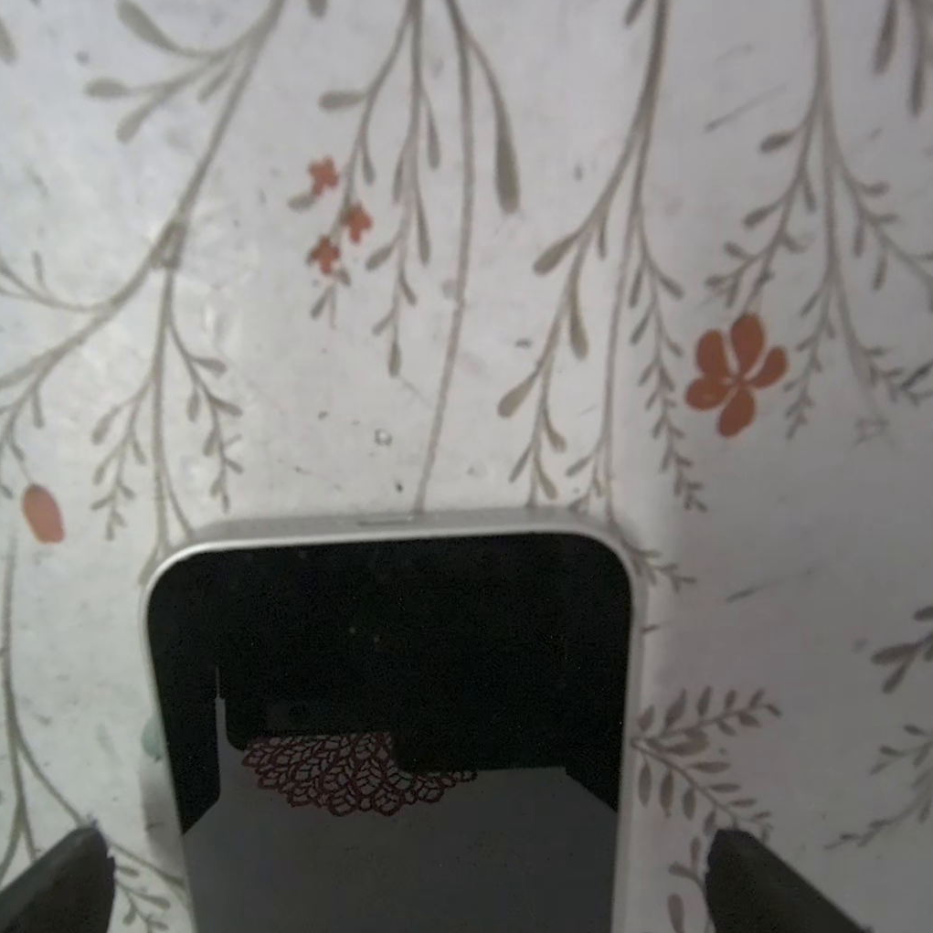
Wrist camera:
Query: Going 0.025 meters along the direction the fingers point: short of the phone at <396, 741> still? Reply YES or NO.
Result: NO
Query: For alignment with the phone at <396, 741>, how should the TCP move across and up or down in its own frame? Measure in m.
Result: 0.003 meters to the left and 0.012 meters up to line up with the phone at <396, 741>.
